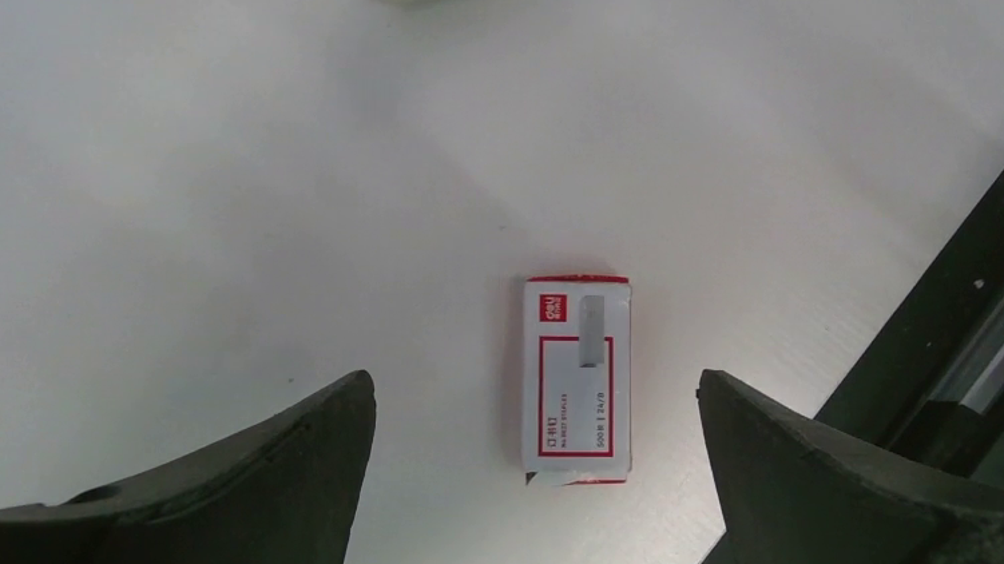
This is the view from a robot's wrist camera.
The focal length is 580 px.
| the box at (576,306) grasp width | 3.8 cm |
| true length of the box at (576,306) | 7.5 cm |
